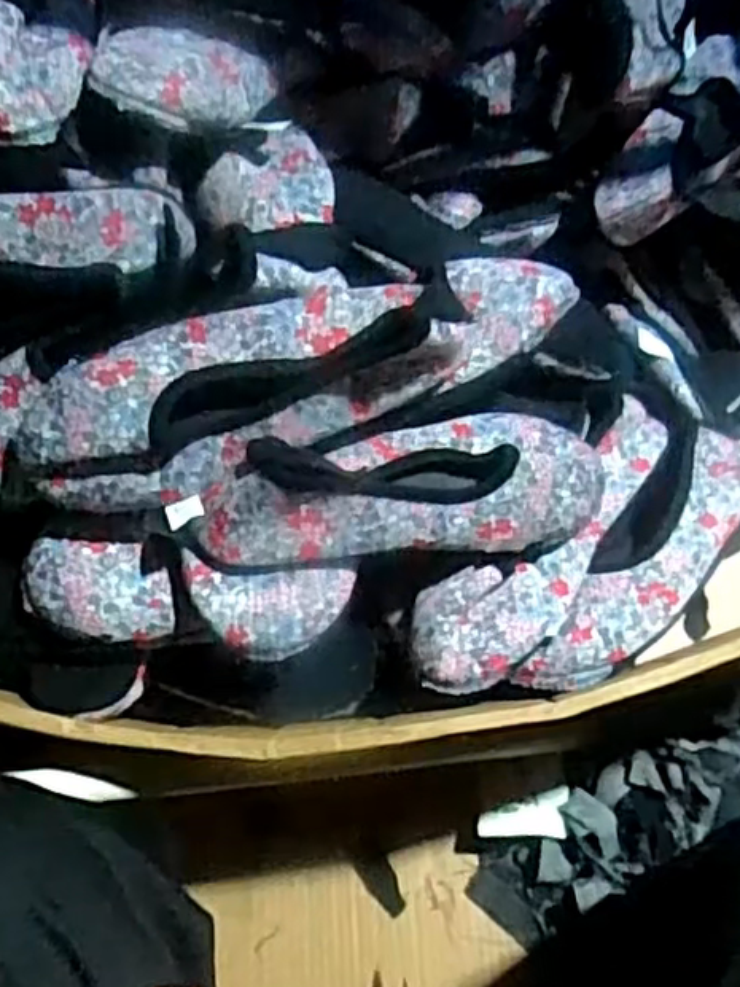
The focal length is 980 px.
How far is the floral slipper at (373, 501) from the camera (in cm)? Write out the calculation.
Edge pixels: (204, 504), (602, 475)
Real size parallel to the image plane ≈ 24.1 cm
Size in the image = √((602 - 204)² + (504 - 475)²) = 399 px
Distance = focal length × real size / size in the image = 980 × 24.1 / 399 = 59.2 cm
